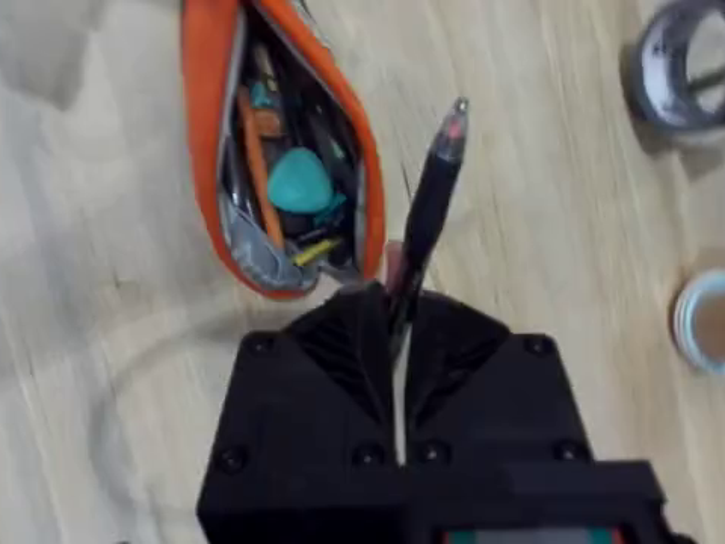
**Question:** Depth-wise, which is further back, point (139, 299) or point (710, 268)? Tell me briefly.
**Answer:** Point (710, 268) is the more distant one.

**Question:** I need the actual distance from point (621, 369) to point (710, 268), not the on-screen one. Tell me briefly.
**Answer:** They're about 11.9 centimeters apart.

**Question:** Camera-to-point (653, 182) range? Tell me briefly.
**Answer:** Roughly 44.3 centimeters from the viewpoint.

**Question:** If I'm looking through this camera, how far away is point (621, 369)? Tell me briefly.
**Answer:** Close to 43.9 centimeters.

**Question:** Depth of point (478, 88) from the viewer? Tell me briefly.
**Answer:** About 41.7 centimeters.

**Question:** Please tell me the depth of point (612, 339) as seen from the camera. Tell me briefly.
**Answer:** About 43.7 centimeters from the camera.

